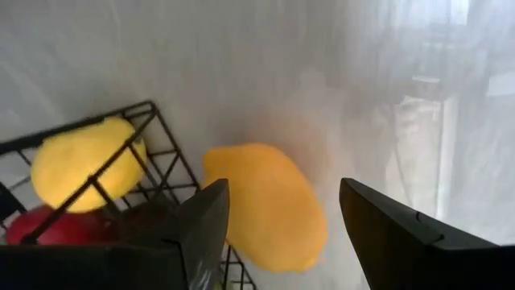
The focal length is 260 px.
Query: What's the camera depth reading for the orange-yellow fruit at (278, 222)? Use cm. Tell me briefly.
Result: Close to 12.0 cm.
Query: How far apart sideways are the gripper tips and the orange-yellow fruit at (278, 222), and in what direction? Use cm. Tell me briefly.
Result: It's 0.3 cm to the left.
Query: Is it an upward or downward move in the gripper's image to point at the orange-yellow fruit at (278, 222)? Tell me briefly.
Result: I'd say down.
